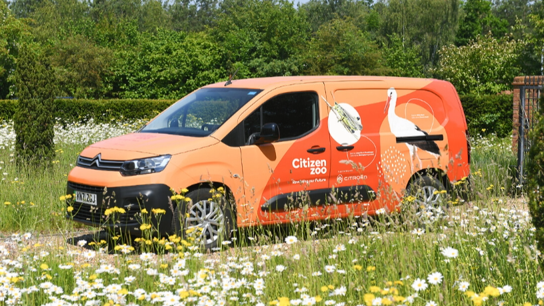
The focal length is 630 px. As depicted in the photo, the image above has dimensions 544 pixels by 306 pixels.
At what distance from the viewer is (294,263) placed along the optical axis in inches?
173

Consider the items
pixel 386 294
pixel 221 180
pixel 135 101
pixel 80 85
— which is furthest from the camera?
pixel 80 85

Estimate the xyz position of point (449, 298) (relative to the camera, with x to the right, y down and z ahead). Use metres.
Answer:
(1.10, 0.90, 3.89)

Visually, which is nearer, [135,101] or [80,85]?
[135,101]

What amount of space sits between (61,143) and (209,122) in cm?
740

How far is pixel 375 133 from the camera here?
294 inches

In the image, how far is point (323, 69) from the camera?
3869 cm

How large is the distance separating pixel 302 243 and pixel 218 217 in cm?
156

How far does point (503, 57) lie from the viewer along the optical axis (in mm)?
35031

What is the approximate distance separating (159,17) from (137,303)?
240ft

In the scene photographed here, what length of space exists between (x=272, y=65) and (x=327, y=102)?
3189 centimetres

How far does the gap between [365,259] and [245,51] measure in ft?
120

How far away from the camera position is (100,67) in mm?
36281

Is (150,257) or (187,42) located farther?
(187,42)

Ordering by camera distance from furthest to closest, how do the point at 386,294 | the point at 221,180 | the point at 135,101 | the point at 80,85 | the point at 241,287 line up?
the point at 80,85
the point at 135,101
the point at 221,180
the point at 241,287
the point at 386,294

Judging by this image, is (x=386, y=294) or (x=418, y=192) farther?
(x=418, y=192)

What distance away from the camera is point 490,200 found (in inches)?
230

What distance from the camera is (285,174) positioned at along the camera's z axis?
6.82 metres

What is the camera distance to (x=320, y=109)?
7.15m

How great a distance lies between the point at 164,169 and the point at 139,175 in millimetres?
247

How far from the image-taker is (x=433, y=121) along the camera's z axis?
7.92 m

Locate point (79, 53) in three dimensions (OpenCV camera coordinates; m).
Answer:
(-11.03, -5.74, 36.00)

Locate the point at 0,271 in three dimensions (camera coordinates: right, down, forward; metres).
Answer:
(-1.73, 0.75, 3.99)
